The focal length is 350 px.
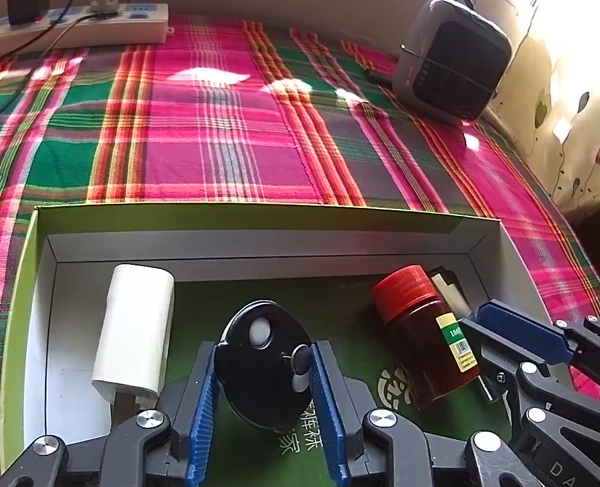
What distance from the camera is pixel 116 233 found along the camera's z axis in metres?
0.122

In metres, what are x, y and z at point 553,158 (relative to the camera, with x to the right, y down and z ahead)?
(0.443, -0.150, 0.480)

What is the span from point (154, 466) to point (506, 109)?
27.94 inches

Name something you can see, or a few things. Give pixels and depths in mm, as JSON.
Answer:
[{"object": "white charger", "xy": [135, 330], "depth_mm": 90}, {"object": "shallow green box", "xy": [263, 211], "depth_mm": 138}, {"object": "black round disc", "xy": [263, 376], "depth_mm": 106}, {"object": "red cap", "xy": [404, 292], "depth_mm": 145}, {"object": "white power strip", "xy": [52, 37], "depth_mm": 227}]

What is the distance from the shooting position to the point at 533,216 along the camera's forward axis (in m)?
0.312

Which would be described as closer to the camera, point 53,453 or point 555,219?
point 53,453

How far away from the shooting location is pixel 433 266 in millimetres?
197

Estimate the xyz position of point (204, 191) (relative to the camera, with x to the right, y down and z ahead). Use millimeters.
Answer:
(-50, -28, 179)

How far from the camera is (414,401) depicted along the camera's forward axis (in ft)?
0.464

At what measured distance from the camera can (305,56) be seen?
35.8 cm

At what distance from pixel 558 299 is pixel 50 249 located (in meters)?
0.349

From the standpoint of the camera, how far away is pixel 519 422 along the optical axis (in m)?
0.097

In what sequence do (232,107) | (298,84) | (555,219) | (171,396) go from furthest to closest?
1. (555,219)
2. (298,84)
3. (232,107)
4. (171,396)

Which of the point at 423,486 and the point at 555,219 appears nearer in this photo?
the point at 423,486

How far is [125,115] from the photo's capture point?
197 millimetres

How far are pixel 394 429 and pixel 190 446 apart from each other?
1.85 inches

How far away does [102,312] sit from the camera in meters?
0.120

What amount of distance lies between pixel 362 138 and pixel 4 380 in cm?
27.1
